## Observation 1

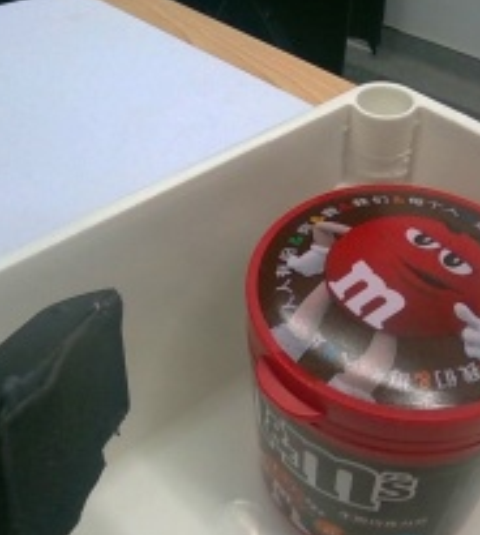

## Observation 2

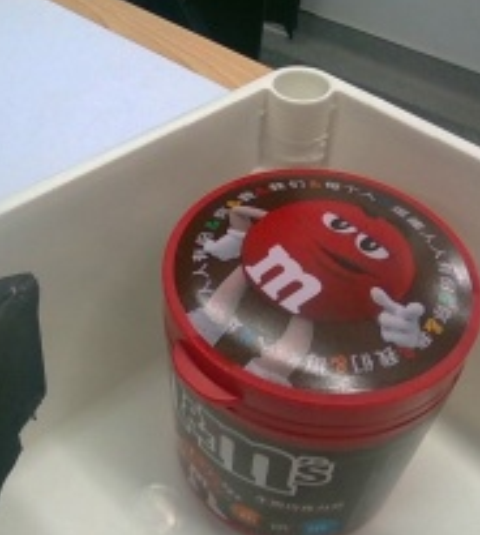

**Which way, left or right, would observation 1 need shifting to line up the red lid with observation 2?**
left

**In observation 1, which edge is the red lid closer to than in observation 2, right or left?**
right

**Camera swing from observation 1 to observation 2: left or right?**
right

